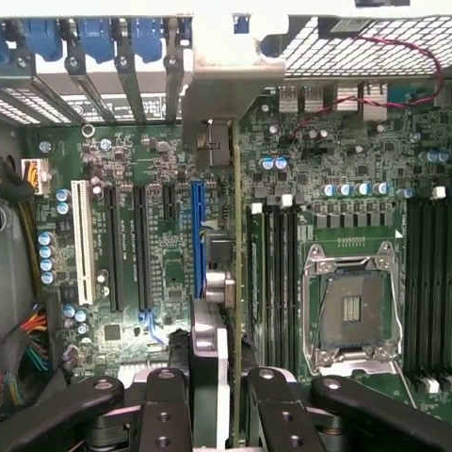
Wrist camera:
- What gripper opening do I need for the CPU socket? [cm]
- 7.3 cm
